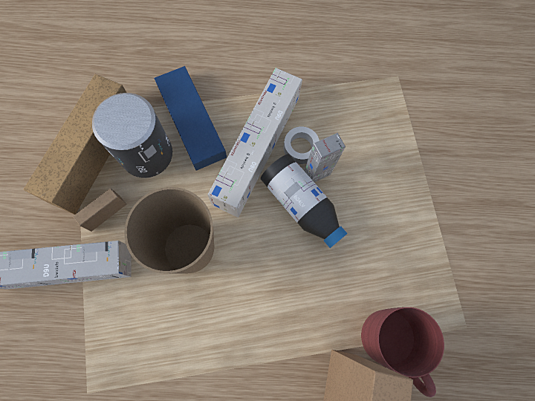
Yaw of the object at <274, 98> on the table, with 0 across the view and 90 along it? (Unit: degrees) 65
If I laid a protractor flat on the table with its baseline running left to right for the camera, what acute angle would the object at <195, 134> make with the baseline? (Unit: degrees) 65
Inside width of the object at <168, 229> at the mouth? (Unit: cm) 8.6
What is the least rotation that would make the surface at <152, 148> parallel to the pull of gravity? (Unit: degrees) 0
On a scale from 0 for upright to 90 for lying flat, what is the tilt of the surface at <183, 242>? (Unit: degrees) 90
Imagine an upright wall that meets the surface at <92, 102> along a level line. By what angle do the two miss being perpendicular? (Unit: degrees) 0
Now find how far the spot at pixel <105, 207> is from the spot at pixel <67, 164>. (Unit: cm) 6.9
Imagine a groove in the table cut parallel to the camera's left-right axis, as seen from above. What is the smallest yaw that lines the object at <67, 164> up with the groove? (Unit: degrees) 67
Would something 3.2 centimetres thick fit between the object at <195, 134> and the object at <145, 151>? no
